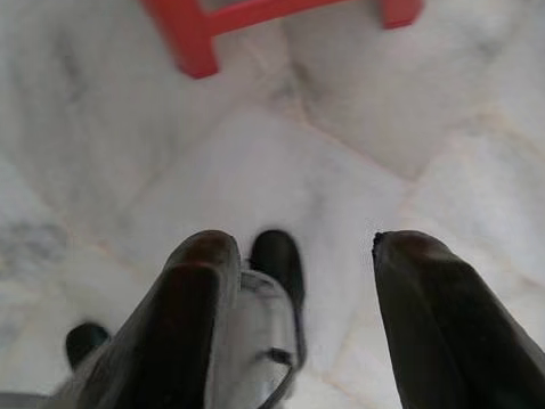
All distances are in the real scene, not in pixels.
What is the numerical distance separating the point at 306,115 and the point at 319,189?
0.105 m

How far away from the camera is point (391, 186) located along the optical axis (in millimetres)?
624

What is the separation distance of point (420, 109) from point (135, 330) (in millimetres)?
617

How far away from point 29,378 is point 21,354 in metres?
0.036

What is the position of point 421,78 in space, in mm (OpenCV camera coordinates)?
(204, -174, 625)

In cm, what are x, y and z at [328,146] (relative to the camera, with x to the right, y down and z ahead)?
(7.8, -8.1, 63.7)

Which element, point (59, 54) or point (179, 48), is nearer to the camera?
point (179, 48)

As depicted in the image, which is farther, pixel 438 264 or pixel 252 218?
pixel 252 218

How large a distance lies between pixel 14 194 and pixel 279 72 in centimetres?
42.1

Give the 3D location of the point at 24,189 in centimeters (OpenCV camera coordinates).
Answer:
(-35.7, -2.1, 67.6)

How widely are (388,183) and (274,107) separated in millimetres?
191

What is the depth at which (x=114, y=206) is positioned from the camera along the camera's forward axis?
2.172ft

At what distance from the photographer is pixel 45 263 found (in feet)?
2.195

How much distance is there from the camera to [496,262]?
23.75 inches

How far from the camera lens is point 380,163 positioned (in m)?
0.627

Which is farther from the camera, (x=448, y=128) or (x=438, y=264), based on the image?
(x=448, y=128)

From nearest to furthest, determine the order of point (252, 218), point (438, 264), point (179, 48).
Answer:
point (438, 264)
point (179, 48)
point (252, 218)

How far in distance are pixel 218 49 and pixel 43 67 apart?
0.841ft

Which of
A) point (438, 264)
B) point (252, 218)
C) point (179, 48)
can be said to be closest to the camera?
point (438, 264)

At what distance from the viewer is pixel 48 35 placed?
682 mm

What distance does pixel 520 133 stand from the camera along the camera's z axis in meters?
0.605

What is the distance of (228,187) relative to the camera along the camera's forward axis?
651 mm

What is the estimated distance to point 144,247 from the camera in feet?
2.161
